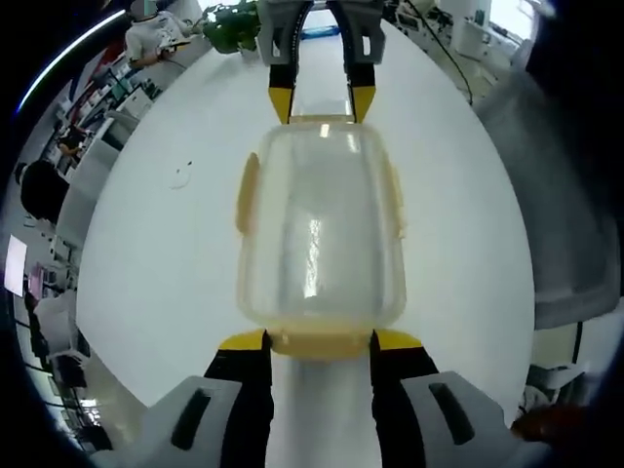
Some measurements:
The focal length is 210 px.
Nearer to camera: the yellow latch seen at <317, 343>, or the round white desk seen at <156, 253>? The yellow latch sits closer.
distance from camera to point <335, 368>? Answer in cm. Point <335, 368> sits about 18.7cm away.
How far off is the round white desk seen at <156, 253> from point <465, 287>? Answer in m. About 0.461m apart.
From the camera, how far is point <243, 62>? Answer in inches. Approximately 20.5in.
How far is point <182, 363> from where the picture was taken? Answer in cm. That's 20.6cm.
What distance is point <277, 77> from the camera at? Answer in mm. Around 138mm.
